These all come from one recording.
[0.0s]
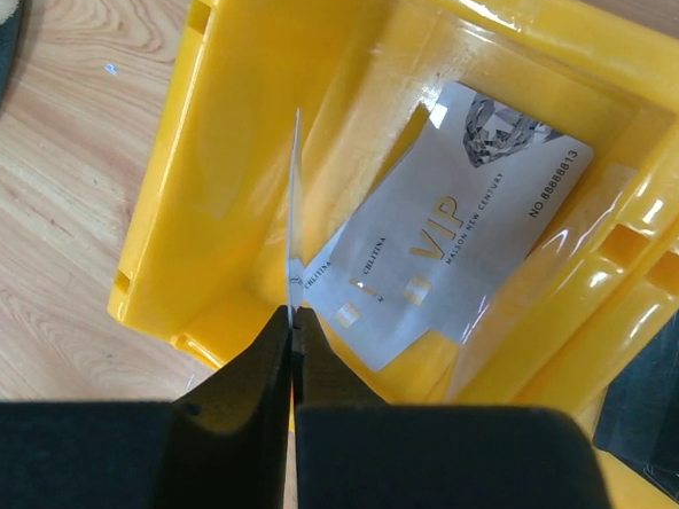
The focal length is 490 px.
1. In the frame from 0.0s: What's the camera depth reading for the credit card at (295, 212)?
About 0.204 meters
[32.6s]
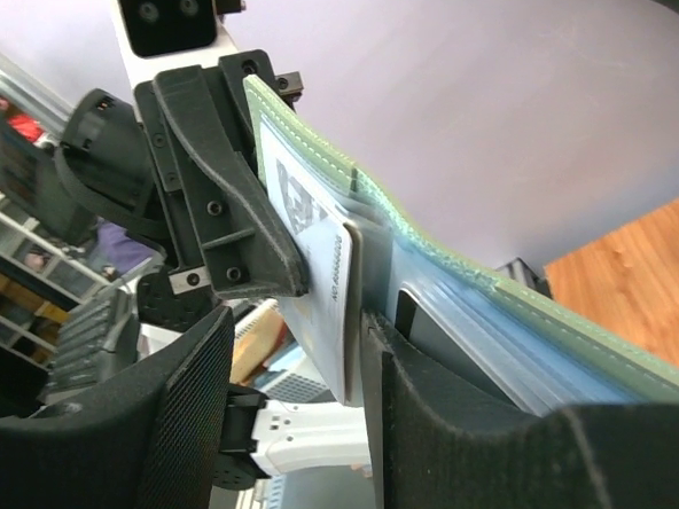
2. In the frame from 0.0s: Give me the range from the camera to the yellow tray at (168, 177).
About 0.141 meters
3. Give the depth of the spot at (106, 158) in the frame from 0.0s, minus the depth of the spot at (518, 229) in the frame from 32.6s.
-0.432 meters
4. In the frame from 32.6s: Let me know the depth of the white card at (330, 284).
About 0.143 meters
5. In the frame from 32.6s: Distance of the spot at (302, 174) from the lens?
About 0.138 meters
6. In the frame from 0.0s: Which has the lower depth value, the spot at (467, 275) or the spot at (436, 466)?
The spot at (436, 466)
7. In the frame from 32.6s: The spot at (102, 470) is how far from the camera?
About 0.061 meters
